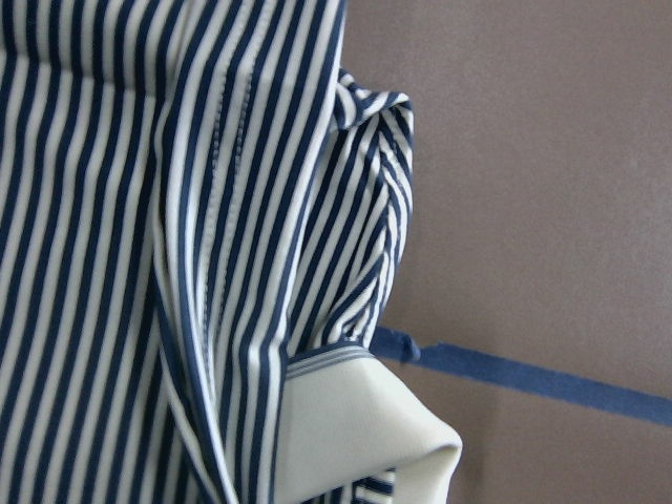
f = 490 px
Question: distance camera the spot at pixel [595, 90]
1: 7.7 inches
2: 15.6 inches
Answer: 1

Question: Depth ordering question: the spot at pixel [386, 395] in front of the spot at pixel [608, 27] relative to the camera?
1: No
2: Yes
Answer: 2

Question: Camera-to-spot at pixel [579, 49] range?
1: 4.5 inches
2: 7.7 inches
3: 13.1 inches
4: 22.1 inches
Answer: 2

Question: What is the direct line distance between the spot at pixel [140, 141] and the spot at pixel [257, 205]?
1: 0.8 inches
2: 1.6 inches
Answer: 2

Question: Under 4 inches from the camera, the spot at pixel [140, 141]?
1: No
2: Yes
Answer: 1

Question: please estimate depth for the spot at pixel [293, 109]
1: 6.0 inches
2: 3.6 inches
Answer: 1

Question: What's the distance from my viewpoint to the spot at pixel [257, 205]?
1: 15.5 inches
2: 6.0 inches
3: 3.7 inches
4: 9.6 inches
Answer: 2

